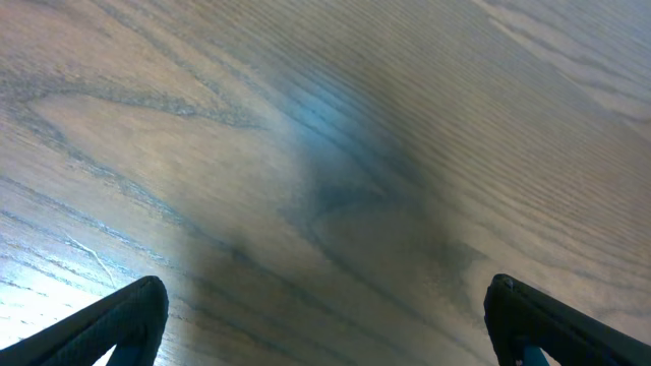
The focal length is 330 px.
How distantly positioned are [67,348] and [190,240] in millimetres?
92

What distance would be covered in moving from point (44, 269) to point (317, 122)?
0.468 ft

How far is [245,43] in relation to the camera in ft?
0.608

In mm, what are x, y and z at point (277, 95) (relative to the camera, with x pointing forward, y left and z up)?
(185, 25, 48)

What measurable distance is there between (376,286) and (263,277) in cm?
6.2

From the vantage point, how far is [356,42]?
0.211 metres

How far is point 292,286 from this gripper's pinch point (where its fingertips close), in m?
0.074

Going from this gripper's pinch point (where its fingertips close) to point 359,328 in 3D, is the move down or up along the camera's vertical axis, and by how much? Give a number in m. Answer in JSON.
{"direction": "down", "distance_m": 0.042}

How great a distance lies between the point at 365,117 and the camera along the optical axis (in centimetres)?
20.1

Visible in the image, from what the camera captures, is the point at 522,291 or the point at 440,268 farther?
the point at 440,268

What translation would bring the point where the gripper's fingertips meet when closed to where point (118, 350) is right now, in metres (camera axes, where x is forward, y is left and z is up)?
(-0.011, 0.052, -0.009)

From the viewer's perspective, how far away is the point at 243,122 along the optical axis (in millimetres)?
175

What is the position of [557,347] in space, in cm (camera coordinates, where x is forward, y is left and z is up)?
(6.5, -4.7, -3.3)

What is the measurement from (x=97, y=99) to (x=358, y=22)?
0.517ft

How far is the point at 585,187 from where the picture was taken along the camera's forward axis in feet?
0.829

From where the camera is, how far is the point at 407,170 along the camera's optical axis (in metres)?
0.202

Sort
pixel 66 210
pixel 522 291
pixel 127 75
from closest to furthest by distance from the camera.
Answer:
pixel 522 291 < pixel 66 210 < pixel 127 75

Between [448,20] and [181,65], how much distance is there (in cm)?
19.2

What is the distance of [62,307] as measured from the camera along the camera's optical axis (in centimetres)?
13.3

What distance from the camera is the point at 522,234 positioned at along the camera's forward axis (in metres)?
0.221

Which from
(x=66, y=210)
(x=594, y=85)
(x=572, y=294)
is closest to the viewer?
(x=66, y=210)

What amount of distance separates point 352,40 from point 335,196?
10.4 centimetres

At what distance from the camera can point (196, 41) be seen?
17.6 cm

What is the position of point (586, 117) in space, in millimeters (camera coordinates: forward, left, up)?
(273, -220, 54)

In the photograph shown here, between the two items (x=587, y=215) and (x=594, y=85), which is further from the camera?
(x=594, y=85)

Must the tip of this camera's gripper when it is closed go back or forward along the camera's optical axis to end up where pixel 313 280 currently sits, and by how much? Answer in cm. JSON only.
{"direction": "forward", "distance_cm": 7.4}

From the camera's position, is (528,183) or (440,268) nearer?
(440,268)
